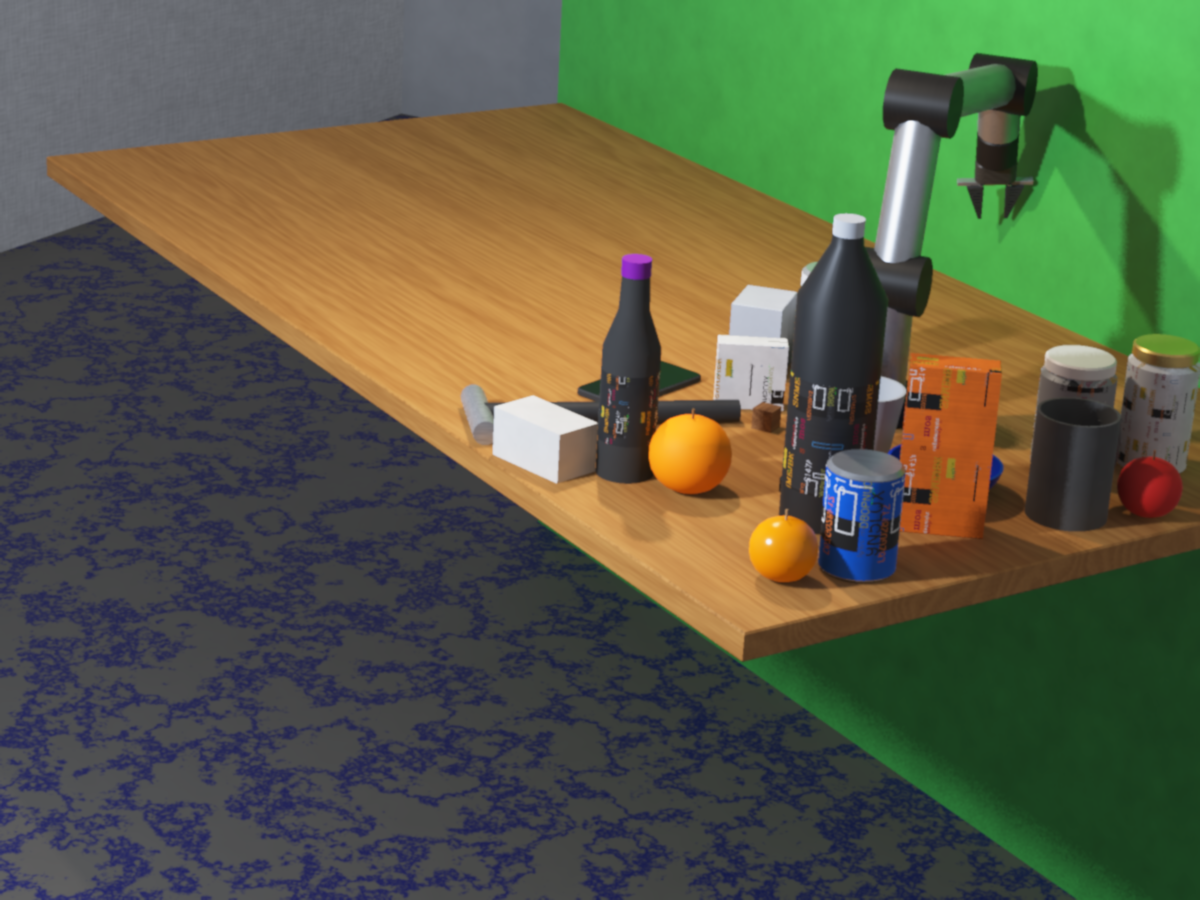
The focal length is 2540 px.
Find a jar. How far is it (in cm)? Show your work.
Pixel: (1159, 399)
Endpoints: (1151, 455), (1168, 335)
Span in the image = √((1168 - 1151)² + (455 - 335)²) = 121 px
Real span ≈ 12.7 cm
Distance = focal length · real span / span in the image = 2540 · 12.7 / 121 = 266.6 cm
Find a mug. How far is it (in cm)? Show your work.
Pixel: (1072, 463)
Endpoints: (1066, 530), (1082, 398)
Span in the image = √((1082 - 1066)² + (530 - 398)²) = 133 px
Real span ≈ 13.9 cm
Distance = focal length · real span / span in the image = 2540 · 13.9 / 133 = 265.5 cm
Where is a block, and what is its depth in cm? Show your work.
Pixel: (545, 439)
Endpoints: (494, 418), (595, 460)
Span in the image = √((595 - 494)² + (460 - 418)²) = 109 px
Real span ≈ 11.4 cm
Distance = focal length · real span / span in the image = 2540 · 11.4 / 109 = 265.7 cm
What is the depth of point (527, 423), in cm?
259.2
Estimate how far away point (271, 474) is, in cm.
445.5
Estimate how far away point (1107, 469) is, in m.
2.521
